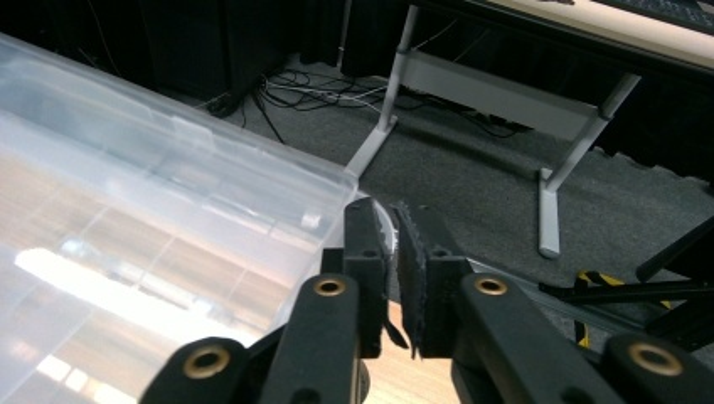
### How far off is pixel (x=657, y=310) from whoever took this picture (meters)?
Around 1.20 m.

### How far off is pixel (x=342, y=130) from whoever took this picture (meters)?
Around 1.63 m.

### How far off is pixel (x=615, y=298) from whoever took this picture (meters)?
Around 1.09 m.

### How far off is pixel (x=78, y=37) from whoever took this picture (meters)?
Around 1.26 m.

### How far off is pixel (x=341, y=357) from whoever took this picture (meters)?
Around 0.05 m.

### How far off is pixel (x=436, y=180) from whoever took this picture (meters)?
Around 1.50 m.

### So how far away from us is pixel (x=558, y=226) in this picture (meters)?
Around 1.43 m.

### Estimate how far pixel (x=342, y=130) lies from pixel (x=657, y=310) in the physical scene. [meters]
Around 1.32 m.

